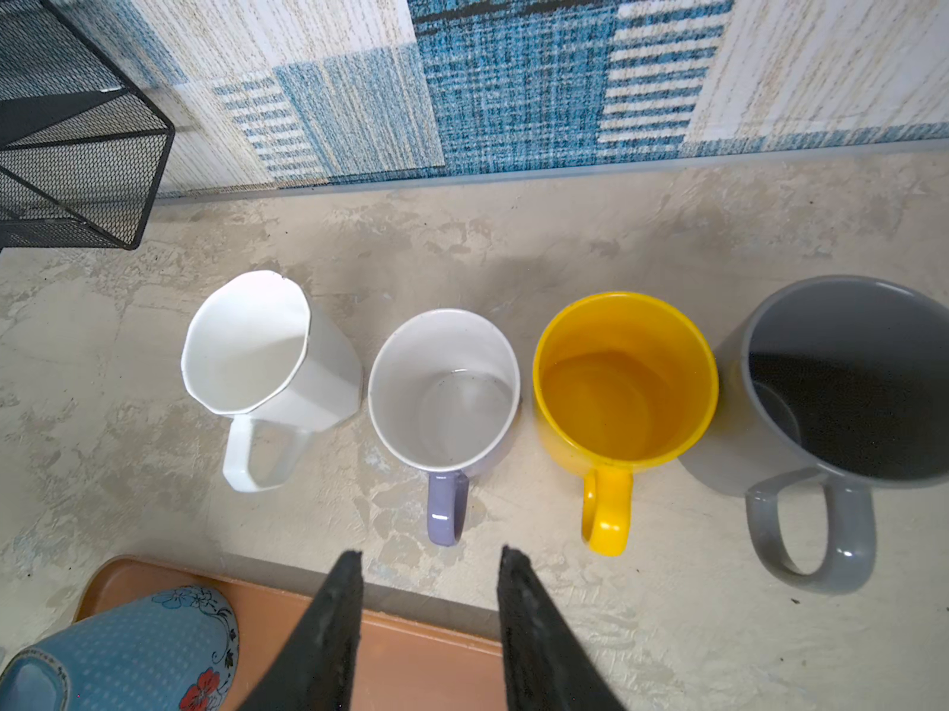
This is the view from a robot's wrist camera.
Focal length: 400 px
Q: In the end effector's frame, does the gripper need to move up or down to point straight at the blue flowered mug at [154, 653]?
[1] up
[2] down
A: 2
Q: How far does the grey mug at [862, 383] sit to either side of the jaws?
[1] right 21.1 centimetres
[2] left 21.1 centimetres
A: 1
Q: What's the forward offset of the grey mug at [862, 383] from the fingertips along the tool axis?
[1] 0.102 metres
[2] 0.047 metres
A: 1
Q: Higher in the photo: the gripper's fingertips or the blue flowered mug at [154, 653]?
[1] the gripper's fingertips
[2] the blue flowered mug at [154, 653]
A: 1
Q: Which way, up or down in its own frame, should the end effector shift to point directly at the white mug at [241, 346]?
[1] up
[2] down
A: 2
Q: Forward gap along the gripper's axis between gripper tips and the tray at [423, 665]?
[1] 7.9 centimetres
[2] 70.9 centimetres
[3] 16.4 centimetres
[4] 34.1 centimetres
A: 1
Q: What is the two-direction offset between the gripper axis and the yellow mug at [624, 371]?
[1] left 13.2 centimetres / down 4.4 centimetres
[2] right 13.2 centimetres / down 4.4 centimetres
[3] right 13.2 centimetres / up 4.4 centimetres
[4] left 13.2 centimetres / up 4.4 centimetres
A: 2
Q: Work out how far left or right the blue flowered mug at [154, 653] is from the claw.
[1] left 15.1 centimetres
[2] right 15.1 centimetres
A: 1
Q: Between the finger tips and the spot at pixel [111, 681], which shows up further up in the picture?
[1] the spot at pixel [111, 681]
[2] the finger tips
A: 2
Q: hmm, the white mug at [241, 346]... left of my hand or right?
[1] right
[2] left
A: 2
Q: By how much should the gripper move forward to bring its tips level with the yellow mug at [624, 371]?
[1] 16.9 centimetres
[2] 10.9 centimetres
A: 1
